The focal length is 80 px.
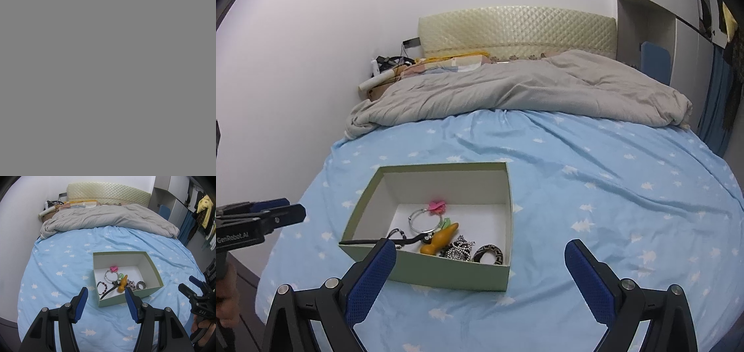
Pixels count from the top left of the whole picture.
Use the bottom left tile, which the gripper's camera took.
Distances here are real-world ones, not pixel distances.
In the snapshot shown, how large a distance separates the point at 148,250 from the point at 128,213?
1.703 feet

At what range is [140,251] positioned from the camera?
1.130ft

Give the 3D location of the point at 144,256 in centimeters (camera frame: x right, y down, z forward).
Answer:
(18.0, -5.2, 36.4)

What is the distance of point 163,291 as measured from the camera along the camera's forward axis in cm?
34.5

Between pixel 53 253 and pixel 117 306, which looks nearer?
pixel 117 306

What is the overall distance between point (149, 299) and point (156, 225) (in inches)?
35.43

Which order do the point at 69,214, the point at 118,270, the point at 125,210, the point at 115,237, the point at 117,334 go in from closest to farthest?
the point at 117,334 → the point at 118,270 → the point at 115,237 → the point at 69,214 → the point at 125,210

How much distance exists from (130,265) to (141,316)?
374 mm

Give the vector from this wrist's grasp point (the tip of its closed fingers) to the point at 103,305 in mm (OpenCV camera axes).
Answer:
(-8, 95, 132)

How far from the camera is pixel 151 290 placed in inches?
10.12

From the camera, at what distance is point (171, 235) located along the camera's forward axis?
0.741 m

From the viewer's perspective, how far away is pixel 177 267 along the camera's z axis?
0.470 metres

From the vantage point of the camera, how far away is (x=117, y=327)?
246 millimetres

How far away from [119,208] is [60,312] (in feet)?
4.097

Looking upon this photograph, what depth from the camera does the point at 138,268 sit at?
42.2 cm

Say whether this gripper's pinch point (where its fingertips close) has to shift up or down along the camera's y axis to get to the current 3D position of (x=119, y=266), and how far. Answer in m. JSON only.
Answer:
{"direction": "up", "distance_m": 0.039}

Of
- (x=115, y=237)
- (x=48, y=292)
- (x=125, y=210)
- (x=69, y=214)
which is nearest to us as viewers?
(x=48, y=292)

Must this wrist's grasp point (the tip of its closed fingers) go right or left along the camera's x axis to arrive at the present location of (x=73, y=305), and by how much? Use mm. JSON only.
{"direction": "left", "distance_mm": 35}

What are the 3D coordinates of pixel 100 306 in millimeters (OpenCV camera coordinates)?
(-20, 149, 286)

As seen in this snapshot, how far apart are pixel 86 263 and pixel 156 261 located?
431mm

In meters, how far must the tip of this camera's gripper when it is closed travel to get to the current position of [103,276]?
0.244

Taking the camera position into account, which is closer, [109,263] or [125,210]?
[109,263]

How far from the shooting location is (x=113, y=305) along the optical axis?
11.68 inches

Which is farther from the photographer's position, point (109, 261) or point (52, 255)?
point (52, 255)

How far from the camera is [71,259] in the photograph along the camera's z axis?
0.414 meters

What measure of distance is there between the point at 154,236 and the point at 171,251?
225mm

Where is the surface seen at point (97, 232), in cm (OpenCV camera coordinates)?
(-6.5, -25.6, 58.5)
